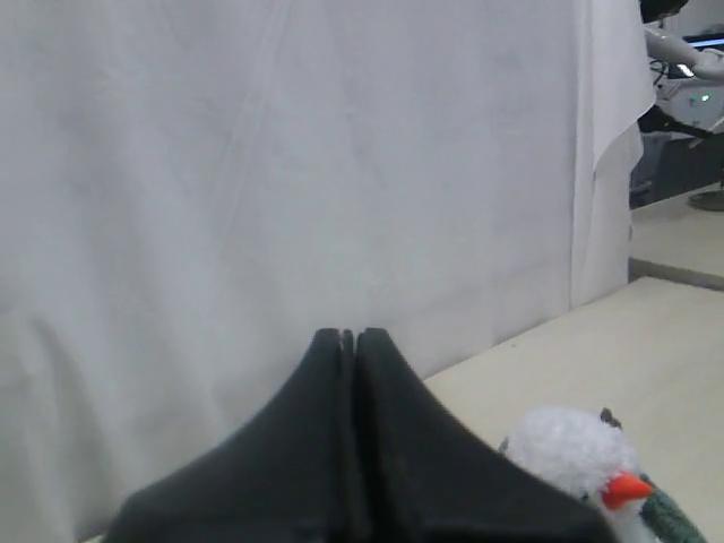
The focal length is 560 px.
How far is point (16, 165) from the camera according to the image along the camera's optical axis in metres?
0.528

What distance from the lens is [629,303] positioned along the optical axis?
1.034 m

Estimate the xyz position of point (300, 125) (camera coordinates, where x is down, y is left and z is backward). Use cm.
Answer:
(-14.5, 7.1, -66.4)

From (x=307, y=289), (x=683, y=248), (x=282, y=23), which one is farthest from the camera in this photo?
(x=683, y=248)

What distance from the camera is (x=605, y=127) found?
0.976 m

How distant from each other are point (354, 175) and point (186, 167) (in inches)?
8.47

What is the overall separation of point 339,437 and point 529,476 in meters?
0.024

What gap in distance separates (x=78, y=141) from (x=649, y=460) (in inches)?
27.53

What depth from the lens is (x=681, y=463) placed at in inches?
24.58

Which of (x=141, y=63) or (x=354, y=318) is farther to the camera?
(x=354, y=318)

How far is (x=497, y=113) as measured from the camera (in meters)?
0.835

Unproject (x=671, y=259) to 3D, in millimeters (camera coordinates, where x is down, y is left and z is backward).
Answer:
(29, -671, -1212)

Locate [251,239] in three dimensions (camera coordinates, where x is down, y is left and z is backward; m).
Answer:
(-0.008, 0.129, -0.664)

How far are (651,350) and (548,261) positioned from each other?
0.211 m

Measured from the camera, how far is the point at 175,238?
0.616 metres

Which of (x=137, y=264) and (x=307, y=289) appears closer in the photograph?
(x=137, y=264)

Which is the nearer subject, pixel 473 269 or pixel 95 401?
pixel 95 401

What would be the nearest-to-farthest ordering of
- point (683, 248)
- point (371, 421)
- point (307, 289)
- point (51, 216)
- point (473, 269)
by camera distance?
point (371, 421) < point (51, 216) < point (307, 289) < point (473, 269) < point (683, 248)

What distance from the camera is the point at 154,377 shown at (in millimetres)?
640

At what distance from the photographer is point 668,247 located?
4.243ft

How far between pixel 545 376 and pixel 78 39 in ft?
2.416

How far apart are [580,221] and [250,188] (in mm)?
633

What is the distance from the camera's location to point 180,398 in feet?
2.174
